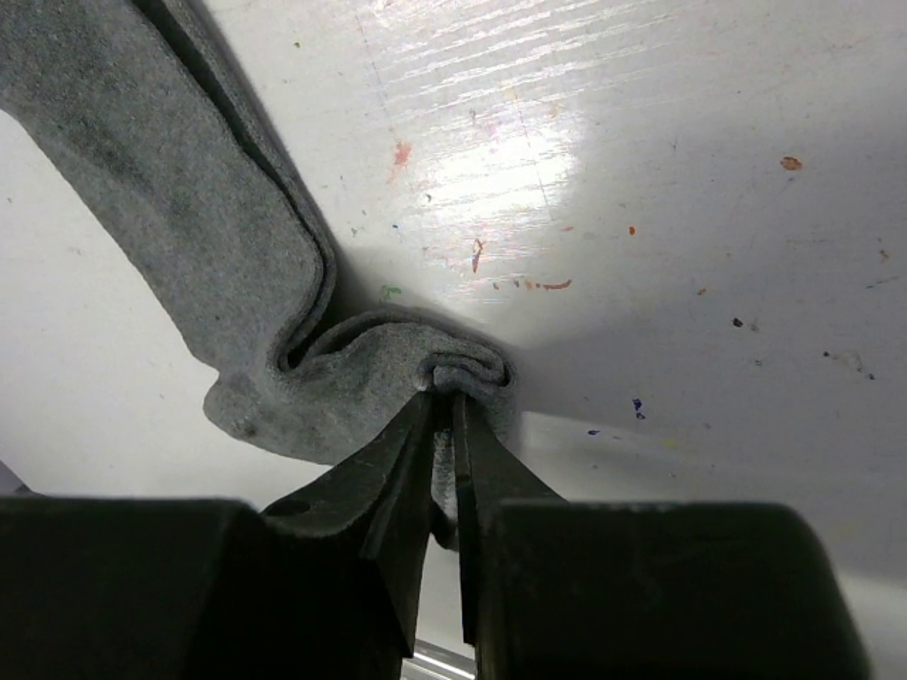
Q1. Please estimate how far the dark grey mid-length fabric sock lies ahead of the gripper tips along its pointing axis. (Unit: centimeters) Round it. Format: JSON
A1. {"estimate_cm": 5}

Q2. State the lateral offset of the dark grey mid-length fabric sock with respect to the gripper tips. (Unit: centimeters) Round it. Format: JSON Use signs: + is right.
A2. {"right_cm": -8}

